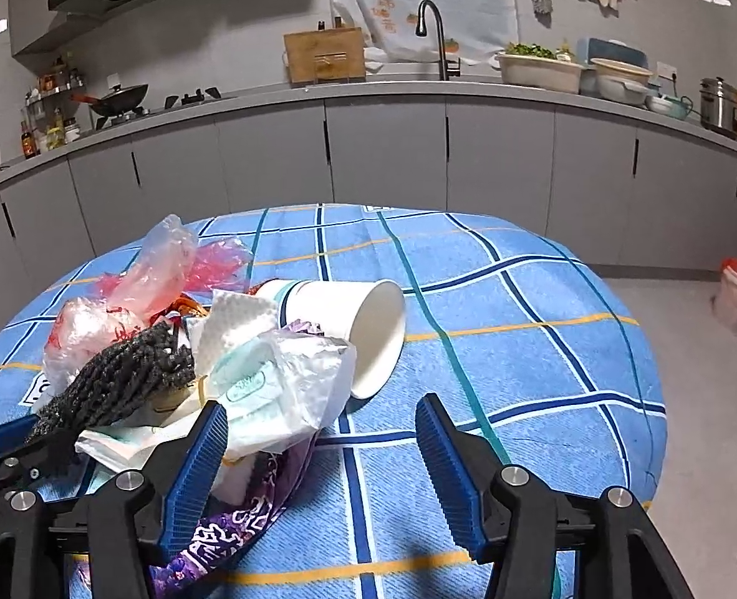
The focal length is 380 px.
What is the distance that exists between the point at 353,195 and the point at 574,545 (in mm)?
1427

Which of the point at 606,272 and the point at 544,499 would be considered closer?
the point at 544,499

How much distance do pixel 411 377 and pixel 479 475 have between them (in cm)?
16.0

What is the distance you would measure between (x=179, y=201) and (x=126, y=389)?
1.53 meters

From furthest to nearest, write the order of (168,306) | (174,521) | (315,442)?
1. (168,306)
2. (315,442)
3. (174,521)

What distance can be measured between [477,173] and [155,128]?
1.27 m

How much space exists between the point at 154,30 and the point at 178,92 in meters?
0.43

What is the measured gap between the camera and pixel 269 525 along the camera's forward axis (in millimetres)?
154

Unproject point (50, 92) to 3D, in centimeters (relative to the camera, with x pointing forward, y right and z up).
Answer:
(138.6, -174.7, 121.8)

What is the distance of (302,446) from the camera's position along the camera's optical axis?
0.565ft

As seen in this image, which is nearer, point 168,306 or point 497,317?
point 168,306

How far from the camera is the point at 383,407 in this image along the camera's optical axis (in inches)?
8.72

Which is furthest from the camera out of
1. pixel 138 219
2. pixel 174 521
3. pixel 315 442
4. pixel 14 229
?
pixel 138 219

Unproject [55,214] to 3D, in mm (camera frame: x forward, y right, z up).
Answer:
(1281, -1391, 398)

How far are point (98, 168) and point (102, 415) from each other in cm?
173.9

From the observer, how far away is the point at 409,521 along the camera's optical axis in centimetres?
15.3

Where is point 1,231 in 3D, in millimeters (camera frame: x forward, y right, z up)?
(973, -1413, 283)

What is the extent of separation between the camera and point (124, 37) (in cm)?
147.2

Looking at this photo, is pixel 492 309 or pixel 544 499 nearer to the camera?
pixel 544 499

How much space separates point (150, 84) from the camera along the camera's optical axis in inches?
64.29

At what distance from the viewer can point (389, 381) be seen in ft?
0.78

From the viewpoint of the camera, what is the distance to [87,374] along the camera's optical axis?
0.15 meters

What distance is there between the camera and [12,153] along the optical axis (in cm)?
134.4
